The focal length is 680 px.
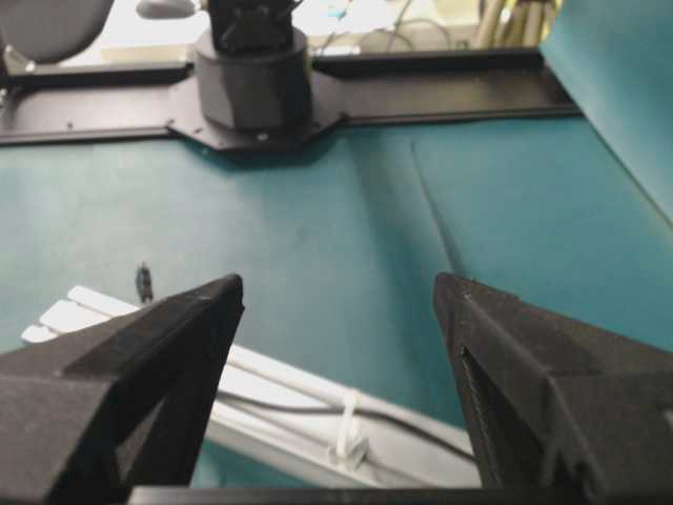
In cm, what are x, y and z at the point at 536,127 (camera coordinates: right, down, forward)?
(22.9, -15.8, 77.5)

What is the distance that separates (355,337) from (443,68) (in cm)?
49.0

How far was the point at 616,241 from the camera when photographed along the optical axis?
628mm

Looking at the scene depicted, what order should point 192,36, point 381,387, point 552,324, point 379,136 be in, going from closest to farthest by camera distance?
point 552,324 < point 381,387 < point 379,136 < point 192,36

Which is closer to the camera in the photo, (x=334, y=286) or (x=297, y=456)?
(x=297, y=456)

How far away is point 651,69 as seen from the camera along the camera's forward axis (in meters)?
0.699

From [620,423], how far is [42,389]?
0.218ft

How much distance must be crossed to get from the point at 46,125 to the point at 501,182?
0.510 meters

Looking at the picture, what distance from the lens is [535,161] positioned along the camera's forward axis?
0.724 m

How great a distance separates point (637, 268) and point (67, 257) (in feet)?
1.641

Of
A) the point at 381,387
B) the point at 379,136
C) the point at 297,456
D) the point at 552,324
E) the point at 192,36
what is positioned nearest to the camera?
the point at 552,324

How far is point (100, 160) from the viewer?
0.722 meters

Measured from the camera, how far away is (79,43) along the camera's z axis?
1.611 meters

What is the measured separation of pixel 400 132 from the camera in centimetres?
76.7

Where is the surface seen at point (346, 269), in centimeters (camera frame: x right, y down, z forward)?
(1.1, 0.2, 59.2)

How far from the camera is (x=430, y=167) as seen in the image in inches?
28.11

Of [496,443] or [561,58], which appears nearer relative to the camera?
[496,443]

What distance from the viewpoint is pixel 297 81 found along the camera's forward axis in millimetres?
723

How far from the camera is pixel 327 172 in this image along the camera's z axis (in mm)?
707

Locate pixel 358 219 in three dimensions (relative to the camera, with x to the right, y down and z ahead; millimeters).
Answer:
(23, -45, 647)

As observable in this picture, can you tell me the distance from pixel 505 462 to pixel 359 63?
0.805 metres

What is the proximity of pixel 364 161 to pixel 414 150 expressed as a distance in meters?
0.059
